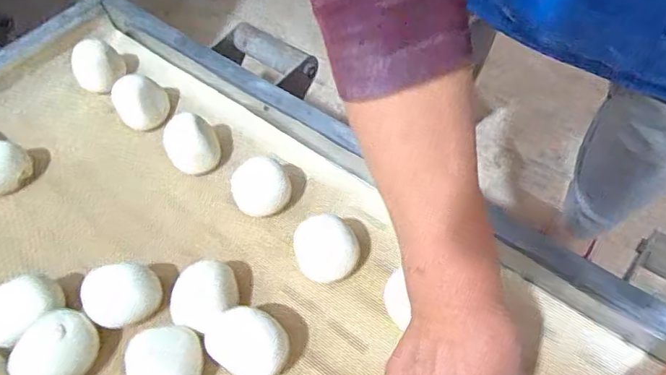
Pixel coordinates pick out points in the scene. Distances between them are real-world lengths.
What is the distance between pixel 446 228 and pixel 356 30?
11.4 cm

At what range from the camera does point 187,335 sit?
36.5 centimetres

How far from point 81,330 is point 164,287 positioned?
0.07 metres

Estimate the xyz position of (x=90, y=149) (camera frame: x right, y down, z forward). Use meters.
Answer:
(-0.254, -0.040, 0.534)

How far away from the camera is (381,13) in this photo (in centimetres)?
23.8

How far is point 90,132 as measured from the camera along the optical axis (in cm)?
54.3

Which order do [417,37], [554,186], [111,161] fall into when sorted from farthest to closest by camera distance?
[554,186] > [111,161] > [417,37]

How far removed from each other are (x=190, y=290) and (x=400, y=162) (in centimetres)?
21.7

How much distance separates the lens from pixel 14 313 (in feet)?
1.32

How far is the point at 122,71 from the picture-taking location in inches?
22.25

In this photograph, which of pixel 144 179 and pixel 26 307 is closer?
pixel 26 307

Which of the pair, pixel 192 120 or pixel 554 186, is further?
pixel 554 186

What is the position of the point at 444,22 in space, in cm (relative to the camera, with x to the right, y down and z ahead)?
(5.8, -8.4, 24.5)

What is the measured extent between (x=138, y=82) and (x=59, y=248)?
179 millimetres

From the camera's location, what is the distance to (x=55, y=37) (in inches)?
22.58

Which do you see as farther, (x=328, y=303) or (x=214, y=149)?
(x=214, y=149)

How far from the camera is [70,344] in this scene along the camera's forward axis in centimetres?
37.6

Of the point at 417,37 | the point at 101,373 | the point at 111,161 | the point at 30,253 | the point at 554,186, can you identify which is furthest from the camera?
the point at 554,186

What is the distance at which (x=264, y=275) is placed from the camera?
42.4cm

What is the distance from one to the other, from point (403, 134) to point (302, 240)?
0.17m

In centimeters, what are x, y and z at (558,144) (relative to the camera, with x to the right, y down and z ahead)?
(38.4, -7.4, 79.1)

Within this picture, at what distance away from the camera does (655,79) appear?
0.38 m

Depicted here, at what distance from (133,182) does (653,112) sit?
50.8cm
